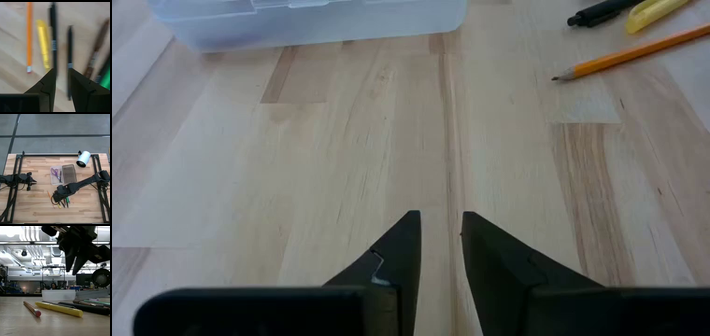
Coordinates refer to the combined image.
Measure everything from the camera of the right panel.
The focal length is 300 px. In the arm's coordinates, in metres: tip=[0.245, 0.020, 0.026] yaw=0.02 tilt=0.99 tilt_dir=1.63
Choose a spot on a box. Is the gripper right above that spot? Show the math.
Box: pixel (307, 23)
Where the gripper would land: (440, 259)
Error right in the image: about -0.086 m
Error up in the image: about 0.162 m
Image right, in the arm's axes = (cos(yaw), sin(yaw)) = (cos(0.02), sin(0.02)) = (1.000, 0.020)
Image up, in the arm's axes = (-sin(yaw), cos(yaw)) = (-0.020, 1.000)
Move = error right * image right + error up * image up = -0.086 * (1.000, 0.020) + 0.162 * (-0.020, 1.000) = (-0.089, 0.160) m
New position = tip + move = (0.245, 0.020) + (-0.089, 0.160) = (0.156, 0.180) m
Length of the move = sqrt((-0.089)^2 + 0.160^2) = 0.183 m
Lined up (within 0.02 m)? 0.183 >= 0.02, so no
